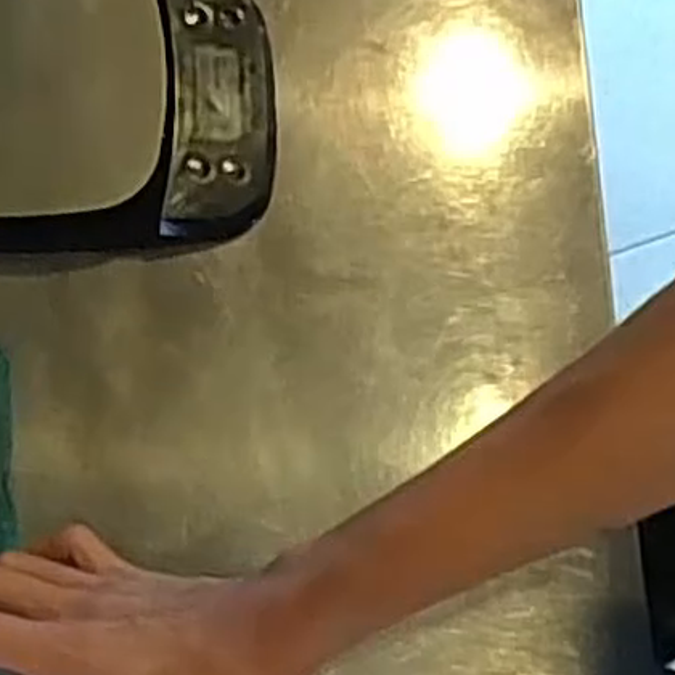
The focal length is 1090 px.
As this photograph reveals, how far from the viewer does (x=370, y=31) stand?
0.591 metres

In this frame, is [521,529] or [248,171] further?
[248,171]

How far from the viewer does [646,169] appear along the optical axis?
1.449 meters

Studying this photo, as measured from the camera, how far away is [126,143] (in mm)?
541

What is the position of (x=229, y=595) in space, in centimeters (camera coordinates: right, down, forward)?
(-4.3, 9.9, 42.5)

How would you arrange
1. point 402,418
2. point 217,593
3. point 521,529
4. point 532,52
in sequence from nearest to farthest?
1. point 521,529
2. point 217,593
3. point 402,418
4. point 532,52

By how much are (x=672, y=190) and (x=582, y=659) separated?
3.401 ft

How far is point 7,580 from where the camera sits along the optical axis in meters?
0.426

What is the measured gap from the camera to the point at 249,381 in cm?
53.7

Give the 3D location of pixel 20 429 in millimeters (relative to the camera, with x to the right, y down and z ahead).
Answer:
(-152, 44, 511)

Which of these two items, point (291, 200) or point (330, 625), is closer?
point (330, 625)

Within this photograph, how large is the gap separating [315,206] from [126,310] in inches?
4.39

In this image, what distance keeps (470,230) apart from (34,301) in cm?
22.3

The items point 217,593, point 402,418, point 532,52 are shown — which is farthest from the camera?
point 532,52

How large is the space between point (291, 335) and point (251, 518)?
92 mm

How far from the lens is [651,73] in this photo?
1.481m

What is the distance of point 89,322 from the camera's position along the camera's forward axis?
0.531 m

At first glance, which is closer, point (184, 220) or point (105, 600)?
point (105, 600)

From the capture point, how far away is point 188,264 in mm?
549

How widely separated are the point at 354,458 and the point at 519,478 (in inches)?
6.31

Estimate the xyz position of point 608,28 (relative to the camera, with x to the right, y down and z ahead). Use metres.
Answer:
(0.368, -0.428, 1.520)

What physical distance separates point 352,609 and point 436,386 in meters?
0.167

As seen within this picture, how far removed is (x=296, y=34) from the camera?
58.5 cm
